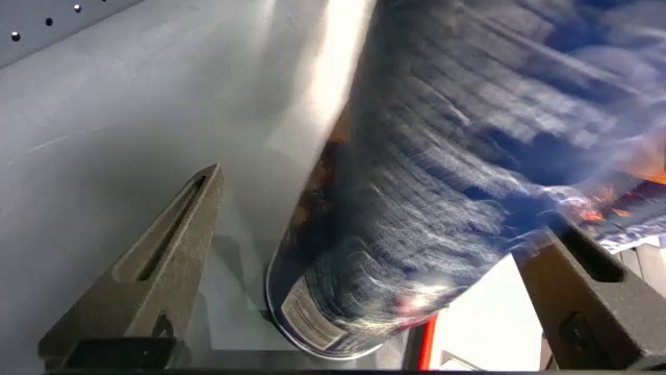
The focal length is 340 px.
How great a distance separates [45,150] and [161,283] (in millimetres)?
187

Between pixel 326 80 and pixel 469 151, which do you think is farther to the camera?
pixel 326 80

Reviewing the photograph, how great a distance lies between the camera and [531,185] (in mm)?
65

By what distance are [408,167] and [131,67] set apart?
0.906ft

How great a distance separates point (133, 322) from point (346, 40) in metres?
0.35

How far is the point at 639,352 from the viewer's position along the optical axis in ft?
0.21

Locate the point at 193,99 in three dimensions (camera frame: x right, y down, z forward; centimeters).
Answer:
(-10.5, -7.0, 25.4)

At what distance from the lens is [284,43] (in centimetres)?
32.9

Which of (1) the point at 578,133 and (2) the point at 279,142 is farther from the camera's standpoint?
(2) the point at 279,142

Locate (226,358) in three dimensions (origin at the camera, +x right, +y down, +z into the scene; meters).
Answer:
(-0.048, 0.074, 0.151)

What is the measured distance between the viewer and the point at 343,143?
7.9 cm

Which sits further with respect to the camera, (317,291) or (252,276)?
(252,276)

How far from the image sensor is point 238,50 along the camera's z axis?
0.31m

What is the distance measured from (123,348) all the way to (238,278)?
115 mm

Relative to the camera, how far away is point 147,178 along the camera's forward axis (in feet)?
0.66

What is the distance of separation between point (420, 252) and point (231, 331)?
0.12 meters

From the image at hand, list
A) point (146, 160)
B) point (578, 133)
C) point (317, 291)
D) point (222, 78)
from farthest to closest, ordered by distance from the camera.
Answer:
1. point (222, 78)
2. point (146, 160)
3. point (317, 291)
4. point (578, 133)

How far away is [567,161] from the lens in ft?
0.20

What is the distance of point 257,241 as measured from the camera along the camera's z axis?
7.51 inches

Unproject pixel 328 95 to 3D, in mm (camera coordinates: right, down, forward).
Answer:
(-4, -82, 288)

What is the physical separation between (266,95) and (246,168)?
0.265 ft

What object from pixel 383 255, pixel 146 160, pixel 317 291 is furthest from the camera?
pixel 146 160

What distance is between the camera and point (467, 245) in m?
0.08
